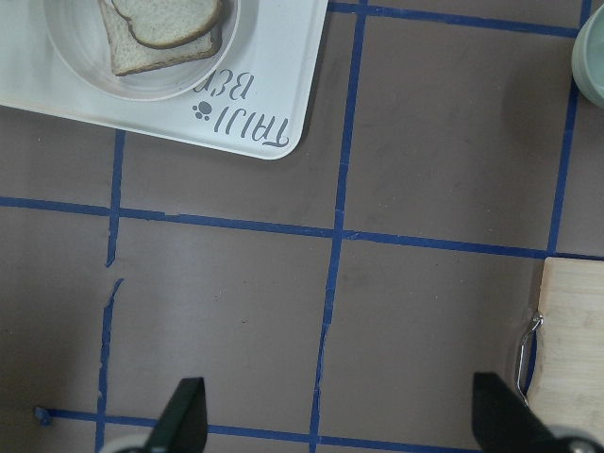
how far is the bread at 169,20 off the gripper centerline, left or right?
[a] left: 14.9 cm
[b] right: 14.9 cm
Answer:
a
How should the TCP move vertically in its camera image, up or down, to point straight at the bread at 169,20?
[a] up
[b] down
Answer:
a
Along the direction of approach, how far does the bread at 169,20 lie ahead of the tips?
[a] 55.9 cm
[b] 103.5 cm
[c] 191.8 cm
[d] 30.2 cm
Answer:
d
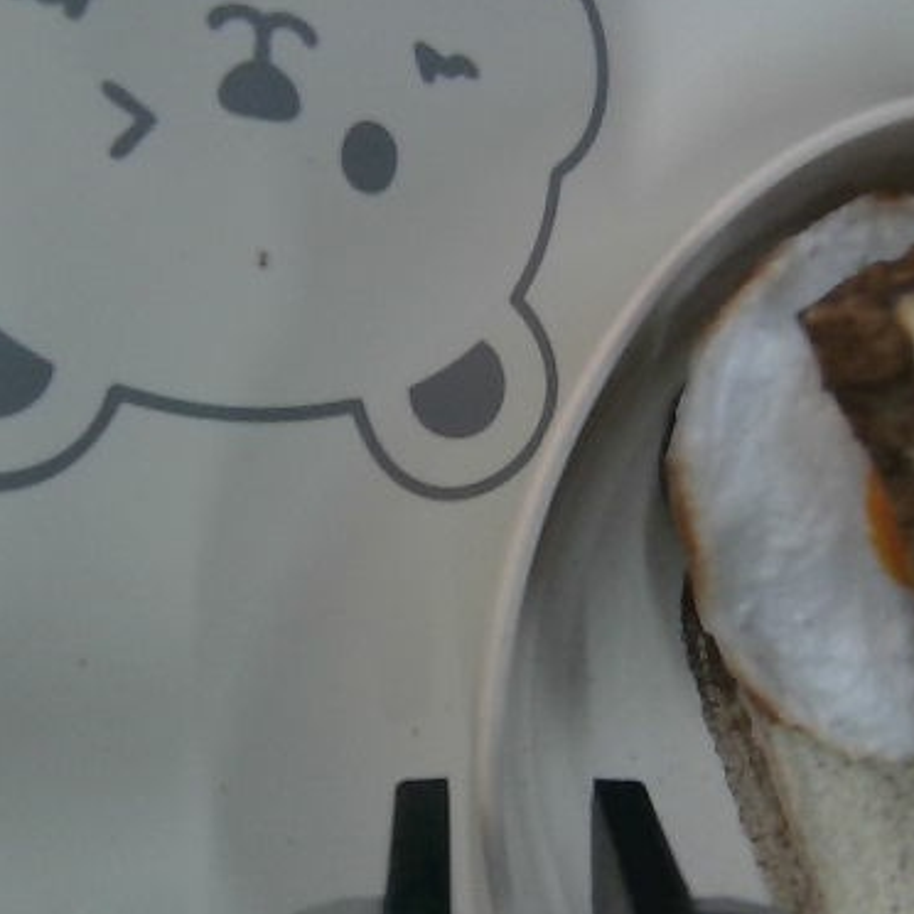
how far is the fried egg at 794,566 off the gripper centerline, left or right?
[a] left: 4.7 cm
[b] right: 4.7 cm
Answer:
b
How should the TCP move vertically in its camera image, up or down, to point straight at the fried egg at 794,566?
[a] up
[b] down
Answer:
a
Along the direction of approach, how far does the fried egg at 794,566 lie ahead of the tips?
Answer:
2.8 cm.
